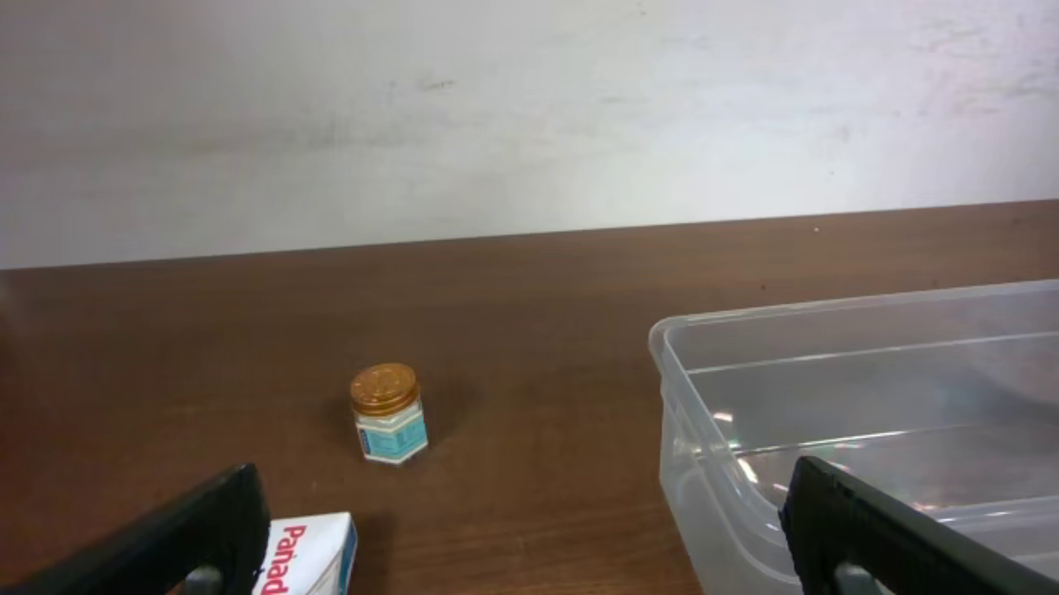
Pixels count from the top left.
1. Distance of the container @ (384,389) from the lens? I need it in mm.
Depth: 308 mm.
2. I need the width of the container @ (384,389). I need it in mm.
Around 36 mm across.
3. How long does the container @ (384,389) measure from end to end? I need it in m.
I'd guess 0.060 m.
